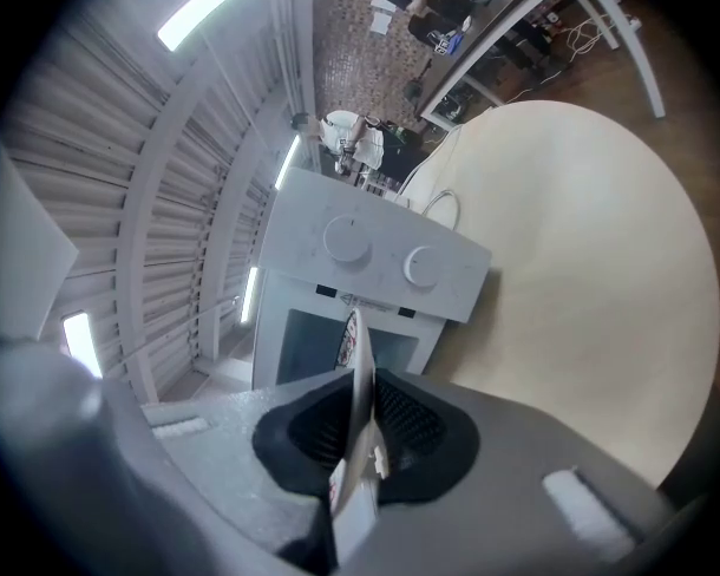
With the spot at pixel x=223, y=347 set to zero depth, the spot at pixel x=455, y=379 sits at -2887 millimetres.
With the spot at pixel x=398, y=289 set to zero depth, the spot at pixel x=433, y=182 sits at 239 millimetres.
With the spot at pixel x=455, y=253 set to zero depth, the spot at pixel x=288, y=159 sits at 2511 millimetres.
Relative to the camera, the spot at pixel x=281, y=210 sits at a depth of 134 millimetres.
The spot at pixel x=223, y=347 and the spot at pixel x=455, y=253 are 4302 millimetres apart.
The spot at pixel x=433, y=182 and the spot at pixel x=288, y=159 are 3368 millimetres apart.
